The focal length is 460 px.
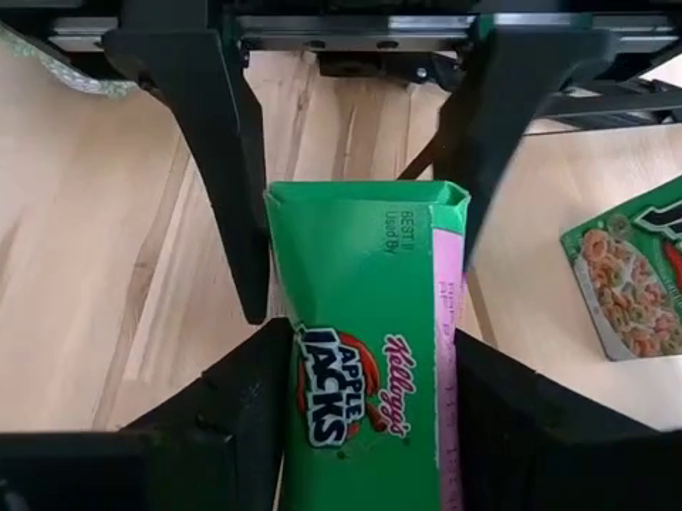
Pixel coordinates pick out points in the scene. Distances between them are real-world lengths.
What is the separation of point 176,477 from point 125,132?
0.39 metres

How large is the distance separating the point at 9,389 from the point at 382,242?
32.6 centimetres

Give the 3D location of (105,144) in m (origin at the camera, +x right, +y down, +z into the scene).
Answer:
(-0.193, -0.091, 0.367)

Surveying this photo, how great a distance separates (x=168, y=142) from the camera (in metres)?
0.38

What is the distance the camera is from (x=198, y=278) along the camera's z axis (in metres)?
0.35

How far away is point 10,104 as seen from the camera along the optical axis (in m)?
0.36

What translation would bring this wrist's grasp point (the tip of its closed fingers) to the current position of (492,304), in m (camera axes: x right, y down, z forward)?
(0.072, 0.006, 0.132)

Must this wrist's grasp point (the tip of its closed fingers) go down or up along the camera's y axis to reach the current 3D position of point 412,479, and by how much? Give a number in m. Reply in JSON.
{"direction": "down", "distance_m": 0.020}

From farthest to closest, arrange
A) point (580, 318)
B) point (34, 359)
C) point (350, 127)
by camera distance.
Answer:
point (350, 127) > point (34, 359) > point (580, 318)

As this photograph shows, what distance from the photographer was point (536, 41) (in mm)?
105

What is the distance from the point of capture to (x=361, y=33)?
12.2 centimetres

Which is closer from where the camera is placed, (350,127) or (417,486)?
(417,486)

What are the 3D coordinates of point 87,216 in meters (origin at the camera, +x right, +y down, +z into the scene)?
(-0.196, -0.030, 0.345)

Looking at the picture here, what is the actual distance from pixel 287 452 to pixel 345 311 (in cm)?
2.8

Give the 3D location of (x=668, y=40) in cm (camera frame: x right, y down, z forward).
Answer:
(8.3, -5.5, 12.1)

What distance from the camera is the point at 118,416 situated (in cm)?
30.9

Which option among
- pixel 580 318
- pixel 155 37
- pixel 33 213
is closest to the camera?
pixel 155 37

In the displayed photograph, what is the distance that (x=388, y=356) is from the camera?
8.3 cm

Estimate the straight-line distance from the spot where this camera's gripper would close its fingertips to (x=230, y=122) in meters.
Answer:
0.06

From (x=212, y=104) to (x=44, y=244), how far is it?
0.29 m

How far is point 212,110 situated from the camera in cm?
11.2

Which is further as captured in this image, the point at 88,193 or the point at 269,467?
the point at 88,193

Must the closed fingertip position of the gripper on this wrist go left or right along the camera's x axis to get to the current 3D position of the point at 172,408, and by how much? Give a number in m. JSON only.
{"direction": "left", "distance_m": 0.028}

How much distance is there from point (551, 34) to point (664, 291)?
0.16 metres

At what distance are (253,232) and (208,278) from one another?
0.25 meters

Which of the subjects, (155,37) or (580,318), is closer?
(155,37)

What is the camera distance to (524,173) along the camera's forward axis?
0.28 meters
